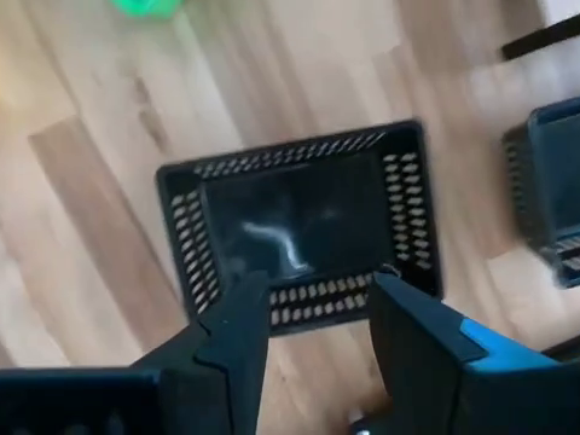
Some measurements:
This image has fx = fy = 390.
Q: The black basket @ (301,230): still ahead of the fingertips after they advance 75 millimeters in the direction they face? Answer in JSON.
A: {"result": true}
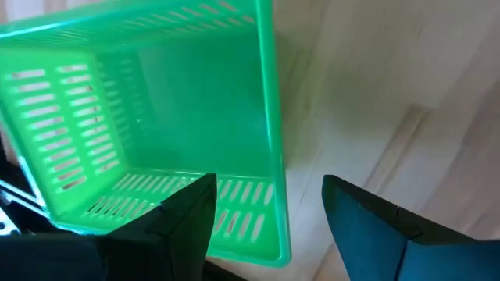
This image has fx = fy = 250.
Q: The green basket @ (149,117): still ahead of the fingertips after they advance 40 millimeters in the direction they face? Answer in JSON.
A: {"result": true}
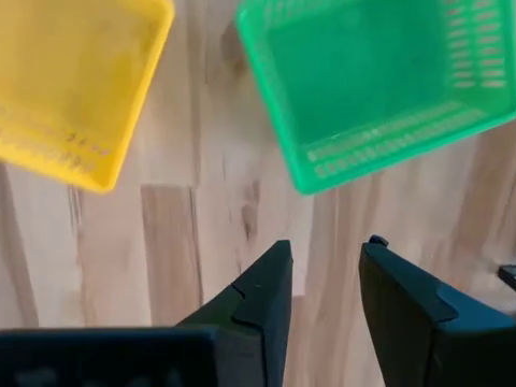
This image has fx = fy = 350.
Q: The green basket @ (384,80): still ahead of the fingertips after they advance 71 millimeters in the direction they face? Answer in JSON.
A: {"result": true}
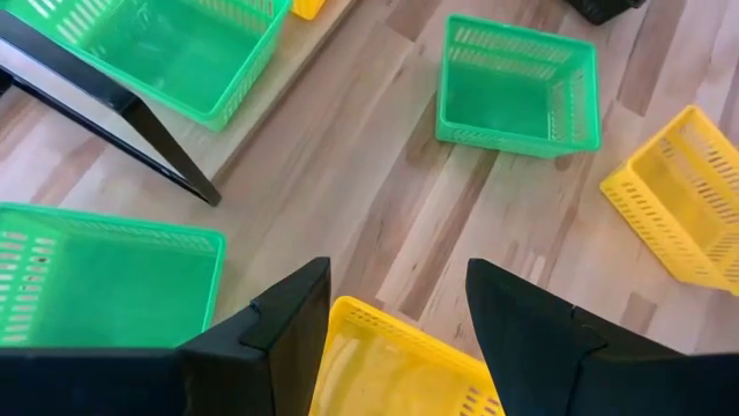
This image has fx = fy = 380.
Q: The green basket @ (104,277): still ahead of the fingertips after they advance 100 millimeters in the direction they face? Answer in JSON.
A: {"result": true}
